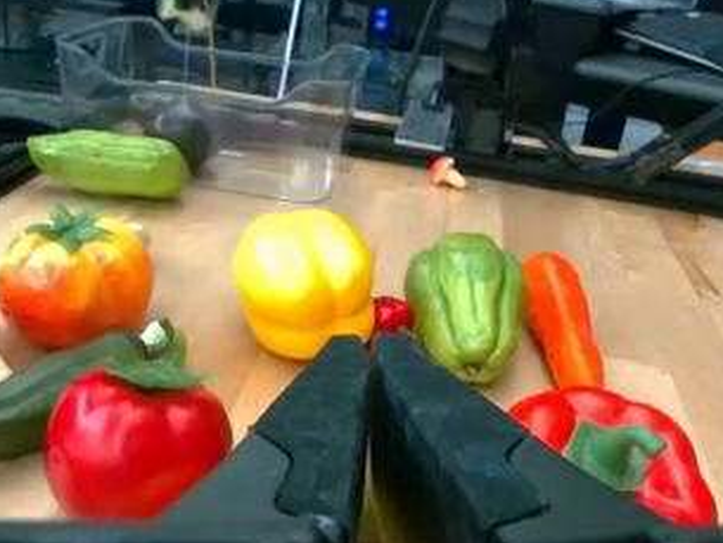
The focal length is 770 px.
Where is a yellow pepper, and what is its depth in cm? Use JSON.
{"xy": [302, 262], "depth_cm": 40.8}
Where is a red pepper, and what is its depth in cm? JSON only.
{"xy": [608, 432], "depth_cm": 26.7}
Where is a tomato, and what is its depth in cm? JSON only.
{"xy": [74, 269], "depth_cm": 39.1}
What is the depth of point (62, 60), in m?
0.631
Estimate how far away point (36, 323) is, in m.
0.396
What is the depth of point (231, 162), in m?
0.643
